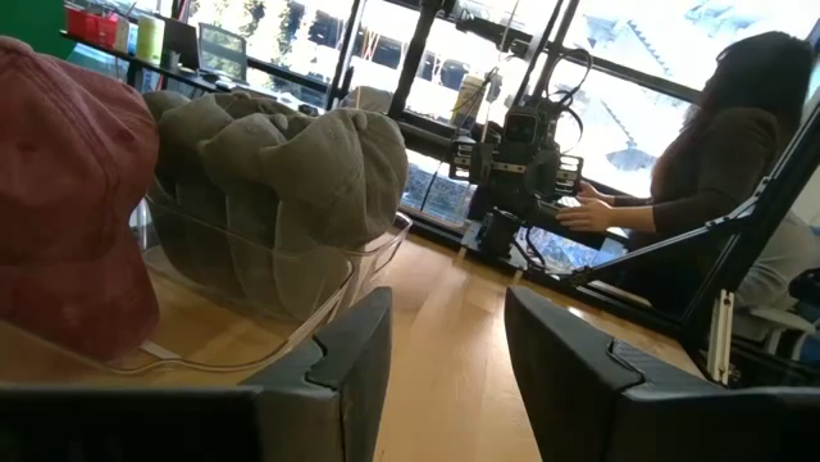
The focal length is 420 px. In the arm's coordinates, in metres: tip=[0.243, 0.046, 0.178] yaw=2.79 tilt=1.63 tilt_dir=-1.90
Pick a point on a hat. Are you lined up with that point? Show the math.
Hat: pixel (78, 130)
Going straight down, the gripper lands: below the image
Error right in the image: about -0.221 m
Error up in the image: about 0.164 m
Image right, in the arm's axes = (cos(yaw), sin(yaw)) = (cos(2.79), sin(2.79)) = (-0.939, 0.344)
Image up, in the arm's axes = (-sin(yaw), cos(yaw)) = (-0.344, -0.939)
Move = error right * image right + error up * image up = -0.221 * (-0.939, 0.344) + 0.164 * (-0.344, -0.939) = (0.151, -0.230) m
Target = tip + move = (0.243, 0.046) + (0.151, -0.230) = (0.394, -0.184) m
Distance to move = sqrt(0.151^2 + (-0.230)^2) = 0.275 m
Lined up (within 0.02 m)? 0.275 >= 0.02, so no
